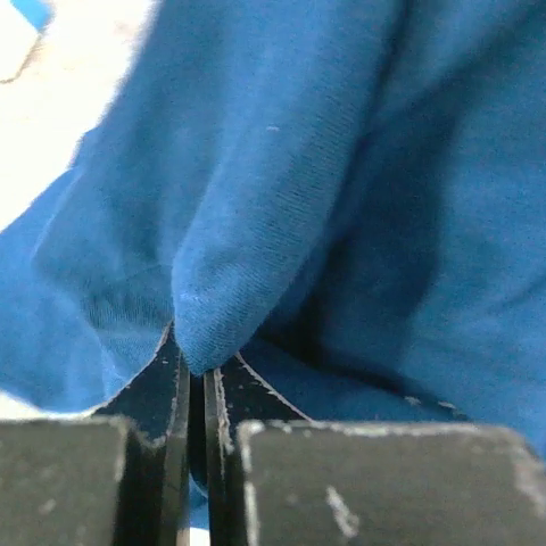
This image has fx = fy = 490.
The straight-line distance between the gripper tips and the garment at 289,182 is two inches.
